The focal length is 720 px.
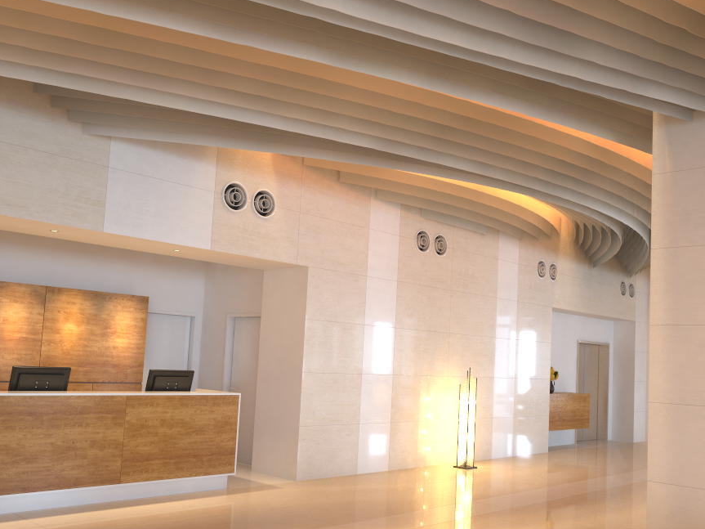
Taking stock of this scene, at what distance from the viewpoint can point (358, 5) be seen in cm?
438

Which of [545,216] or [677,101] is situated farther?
[545,216]

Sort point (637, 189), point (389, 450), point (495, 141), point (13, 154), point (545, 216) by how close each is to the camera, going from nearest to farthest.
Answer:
point (13, 154) < point (495, 141) < point (637, 189) < point (389, 450) < point (545, 216)

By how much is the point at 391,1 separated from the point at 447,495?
18.3 feet

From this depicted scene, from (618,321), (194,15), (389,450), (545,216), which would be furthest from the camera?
(618,321)

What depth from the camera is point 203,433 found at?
7.84 meters

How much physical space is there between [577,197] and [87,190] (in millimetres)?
5476

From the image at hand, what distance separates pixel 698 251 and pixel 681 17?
1776 millimetres

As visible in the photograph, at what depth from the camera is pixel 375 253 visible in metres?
9.82

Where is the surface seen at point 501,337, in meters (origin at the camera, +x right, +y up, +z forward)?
(2.45, -1.20, 11.77)

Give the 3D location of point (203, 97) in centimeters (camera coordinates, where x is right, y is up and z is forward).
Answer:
(-123, 138, 621)

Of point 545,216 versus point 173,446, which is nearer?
point 173,446

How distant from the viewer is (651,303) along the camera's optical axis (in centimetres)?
575

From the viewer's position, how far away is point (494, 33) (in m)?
4.76

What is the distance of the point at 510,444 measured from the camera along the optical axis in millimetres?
11797

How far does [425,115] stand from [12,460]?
15.8ft

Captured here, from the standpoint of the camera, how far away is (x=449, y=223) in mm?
10900

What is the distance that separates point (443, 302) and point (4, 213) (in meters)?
6.15

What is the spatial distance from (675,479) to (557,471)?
16.6 feet

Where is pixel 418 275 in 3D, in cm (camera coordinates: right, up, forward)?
(96, -17, 1042)

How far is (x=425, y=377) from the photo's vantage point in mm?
10390

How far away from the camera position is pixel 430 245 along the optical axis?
10.6 meters

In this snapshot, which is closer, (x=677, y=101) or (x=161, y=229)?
(x=677, y=101)
